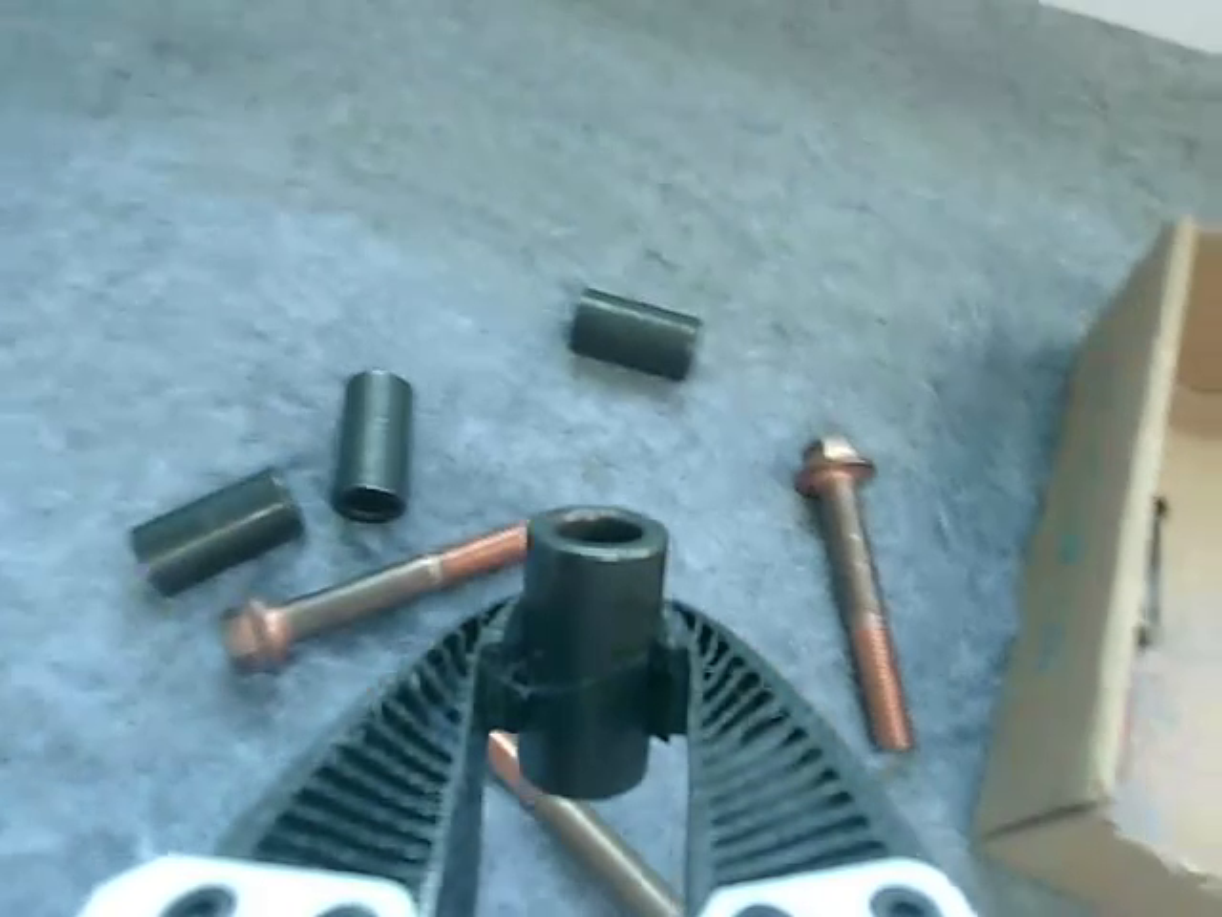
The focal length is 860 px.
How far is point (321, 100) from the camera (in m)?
0.294
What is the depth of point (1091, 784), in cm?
14.2
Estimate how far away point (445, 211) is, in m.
0.271
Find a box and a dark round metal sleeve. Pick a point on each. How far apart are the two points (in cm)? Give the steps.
Box: at (1100, 793), depth ≈ 14.0 cm
Dark round metal sleeve: at (375, 425), depth ≈ 21.0 cm
Gap in the image plane ≈ 15.2 cm
Depth gap = 21.0 - 14.0 = 7.0 cm
Total distance = √(gap in the image plane² + depth gap²) = √(15.2² + 7.0²) = 16.7 cm
